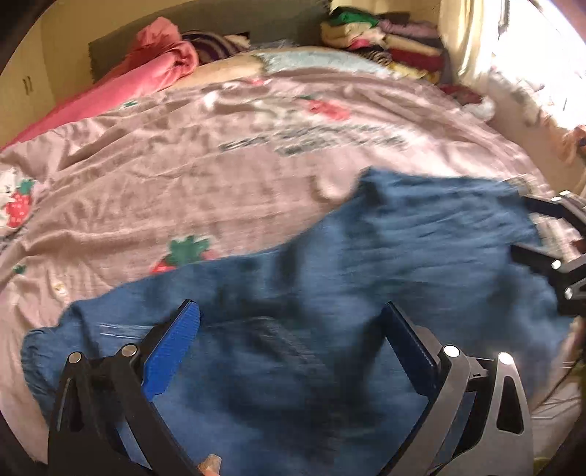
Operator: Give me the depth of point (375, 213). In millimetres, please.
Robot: 143 mm.
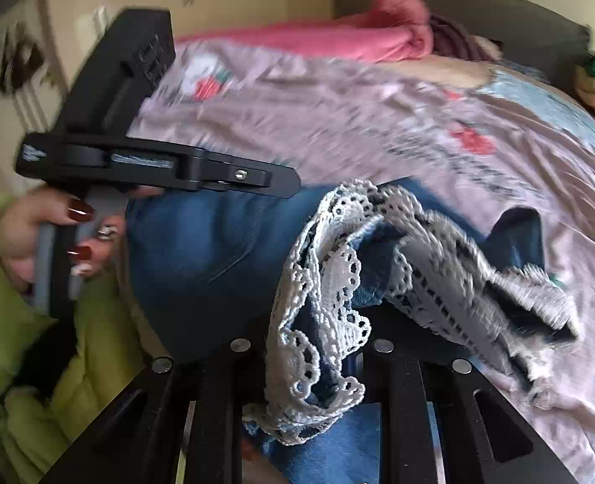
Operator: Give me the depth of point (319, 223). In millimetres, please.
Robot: 97 mm.
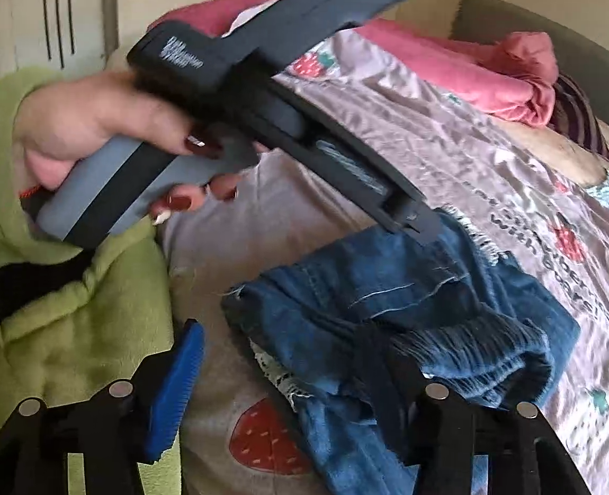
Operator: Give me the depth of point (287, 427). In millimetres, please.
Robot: 165 mm.
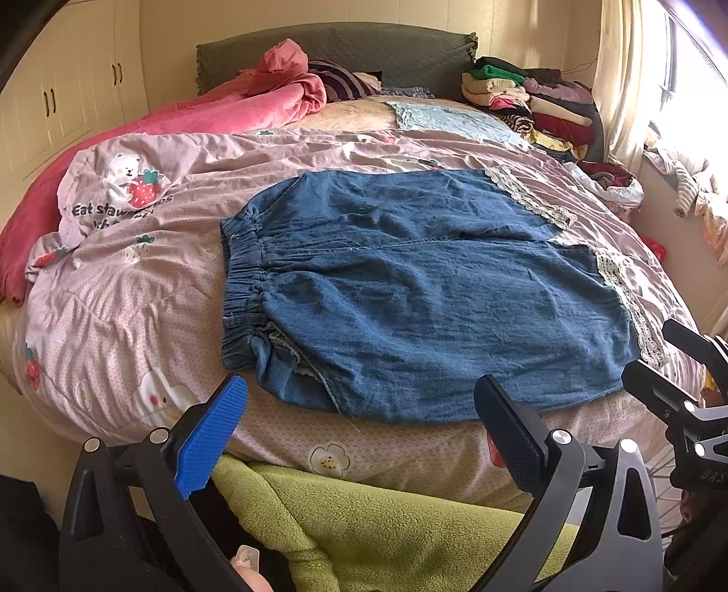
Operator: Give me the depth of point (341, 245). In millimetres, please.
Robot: 284 mm.
